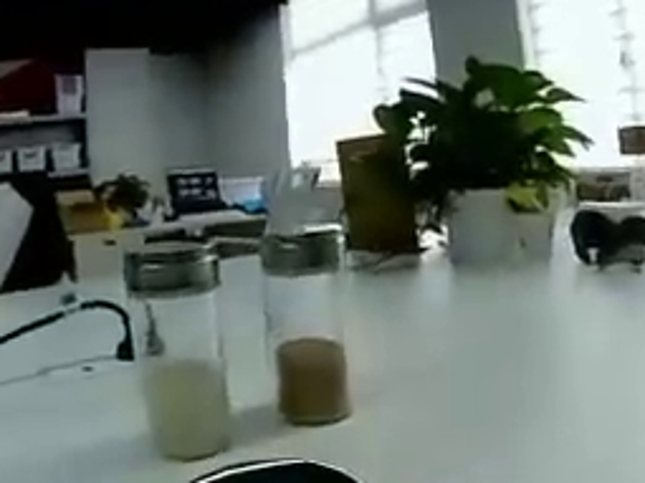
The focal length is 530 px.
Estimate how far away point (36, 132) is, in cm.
450.5
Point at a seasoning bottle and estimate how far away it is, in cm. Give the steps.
Position in the image: (170, 279)
Endpoints: (138, 356), (221, 346)
Size in pixels = √((221 - 138)² + (356 - 346)²) = 84 px
Physical size ≈ 4.7 cm
Depth = focal length · physical size / size in pixels = 530 · 4.7 / 84 = 29.7 cm
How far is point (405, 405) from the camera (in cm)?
34.6
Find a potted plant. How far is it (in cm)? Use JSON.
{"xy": [491, 142], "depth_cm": 83.3}
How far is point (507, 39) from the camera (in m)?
2.382
